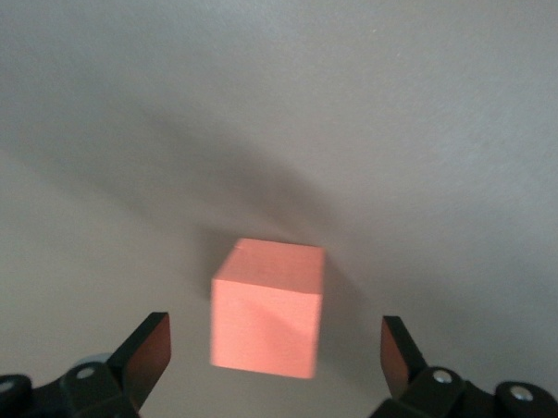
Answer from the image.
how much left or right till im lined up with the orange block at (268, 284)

Left 0.005 m

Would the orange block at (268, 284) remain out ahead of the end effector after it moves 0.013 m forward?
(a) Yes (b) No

(a)

